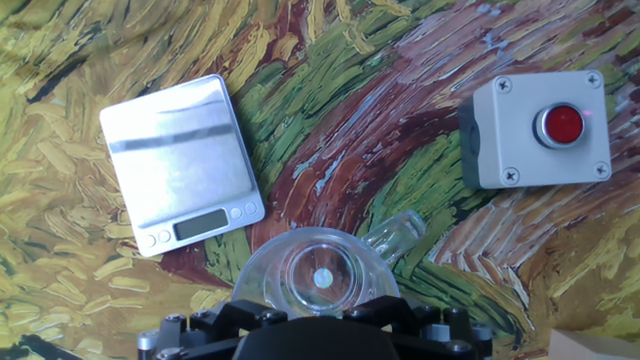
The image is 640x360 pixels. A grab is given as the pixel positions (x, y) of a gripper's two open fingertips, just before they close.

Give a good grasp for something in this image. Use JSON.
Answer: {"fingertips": [[530, 70], [546, 195]]}

